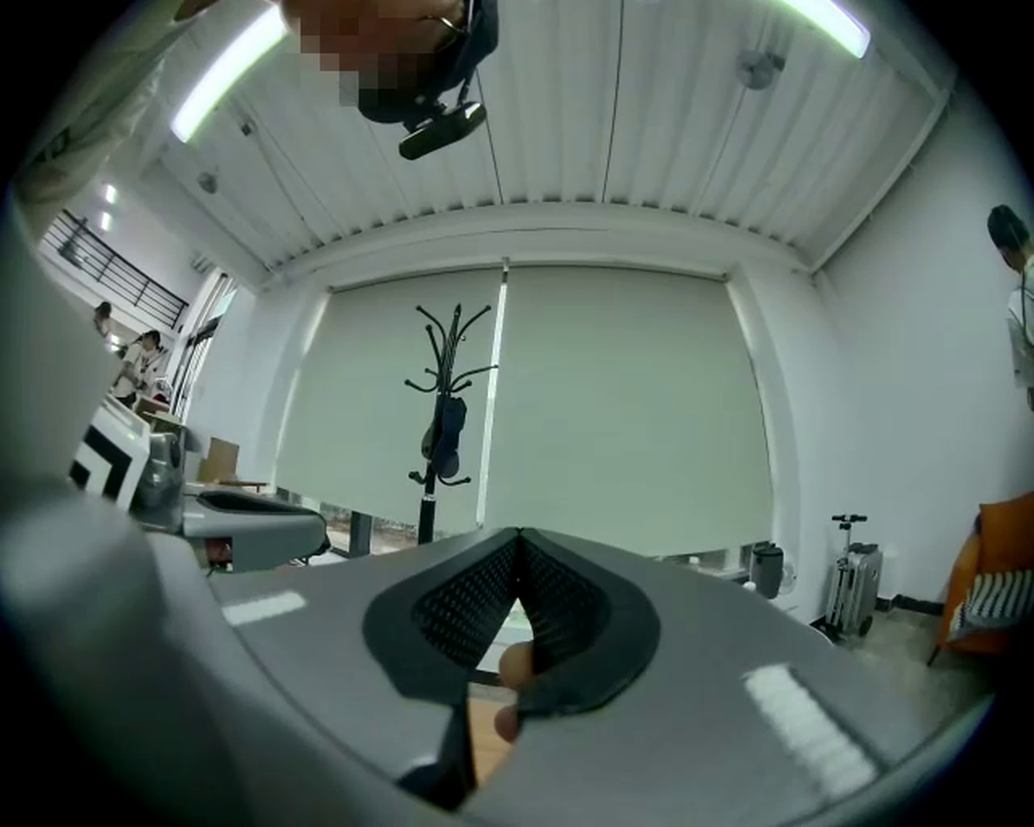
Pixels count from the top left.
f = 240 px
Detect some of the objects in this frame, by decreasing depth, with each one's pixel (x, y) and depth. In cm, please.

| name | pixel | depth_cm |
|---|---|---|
| light green roller blind | [354, 432] | 139.8 |
| light green roller blind | [627, 409] | 126.3 |
| black coat rack | [445, 344] | 89.6 |

